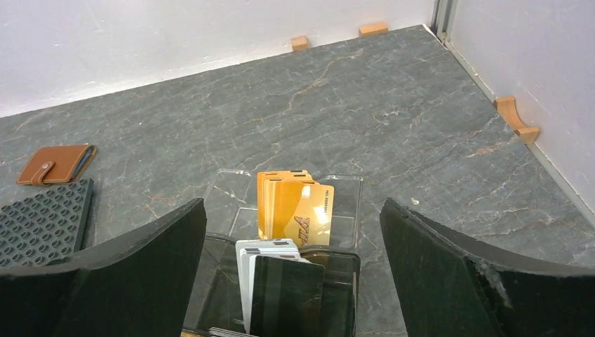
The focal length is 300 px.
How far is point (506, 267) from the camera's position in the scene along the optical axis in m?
0.065

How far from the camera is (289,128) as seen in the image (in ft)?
1.487

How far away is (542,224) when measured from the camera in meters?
0.299

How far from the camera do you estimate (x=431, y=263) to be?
0.308 feet

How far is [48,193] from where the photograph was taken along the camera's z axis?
0.429m

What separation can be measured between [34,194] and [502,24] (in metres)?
0.742

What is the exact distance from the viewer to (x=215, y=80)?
22.60 inches

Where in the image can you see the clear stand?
(354, 210)

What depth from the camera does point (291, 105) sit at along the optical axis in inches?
19.12

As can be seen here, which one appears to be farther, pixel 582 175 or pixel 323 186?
pixel 582 175

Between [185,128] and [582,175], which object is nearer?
[582,175]

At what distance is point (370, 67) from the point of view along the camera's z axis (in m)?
0.512

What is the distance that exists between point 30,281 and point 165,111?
53.5 centimetres

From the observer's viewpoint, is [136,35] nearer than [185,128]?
No

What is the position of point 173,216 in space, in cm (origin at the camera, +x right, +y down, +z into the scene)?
(-4.7, 1.8, 11.5)

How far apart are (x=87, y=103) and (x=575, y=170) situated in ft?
2.622

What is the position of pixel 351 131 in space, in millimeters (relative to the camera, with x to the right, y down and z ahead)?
(78, -53, 426)

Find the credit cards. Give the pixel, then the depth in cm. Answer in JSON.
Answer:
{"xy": [279, 284], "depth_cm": 25.8}

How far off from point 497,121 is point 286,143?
11.02 inches
